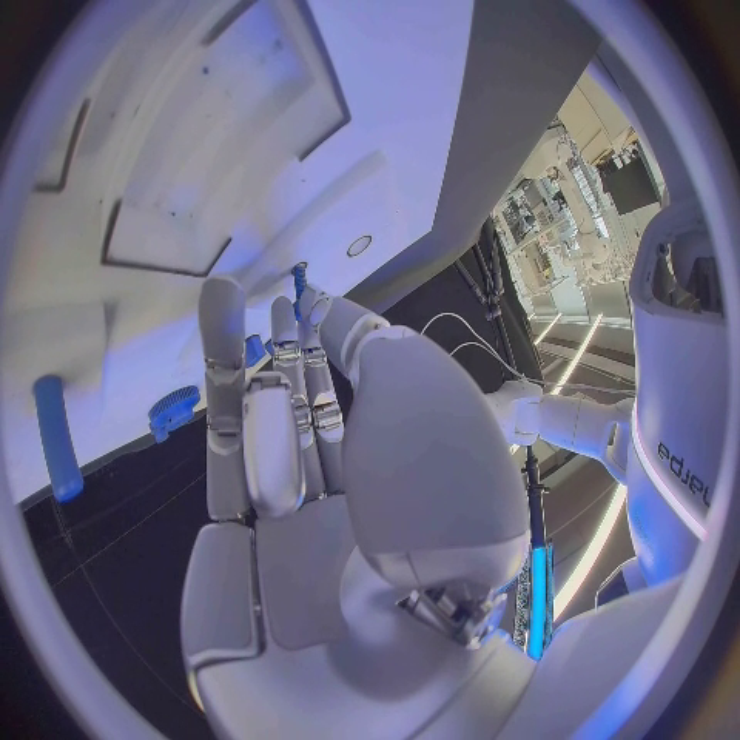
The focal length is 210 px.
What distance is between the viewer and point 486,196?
0.705 ft

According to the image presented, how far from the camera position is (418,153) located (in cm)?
9.5

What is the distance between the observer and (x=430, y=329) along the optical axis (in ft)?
2.17

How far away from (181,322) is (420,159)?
0.541 feet

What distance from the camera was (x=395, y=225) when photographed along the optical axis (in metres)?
0.17

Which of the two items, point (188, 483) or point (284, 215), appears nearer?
point (284, 215)

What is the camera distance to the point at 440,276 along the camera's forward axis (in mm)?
637

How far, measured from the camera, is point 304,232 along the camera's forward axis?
4.06 inches

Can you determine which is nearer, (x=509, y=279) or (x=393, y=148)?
(x=393, y=148)

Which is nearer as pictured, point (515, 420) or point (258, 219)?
point (258, 219)

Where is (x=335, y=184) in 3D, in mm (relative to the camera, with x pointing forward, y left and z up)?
(86, 13, 72)

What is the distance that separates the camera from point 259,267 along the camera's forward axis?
10.4cm

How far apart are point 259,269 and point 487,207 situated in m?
0.34

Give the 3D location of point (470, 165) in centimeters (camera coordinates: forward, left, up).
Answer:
(13.3, -9.4, 14.1)

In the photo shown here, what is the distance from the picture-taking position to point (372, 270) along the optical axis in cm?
24.0

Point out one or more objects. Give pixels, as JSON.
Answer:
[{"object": "blue rod", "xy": [56, 438]}]

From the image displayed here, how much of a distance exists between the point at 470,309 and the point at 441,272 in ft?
0.46

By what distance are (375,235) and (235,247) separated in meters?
0.12
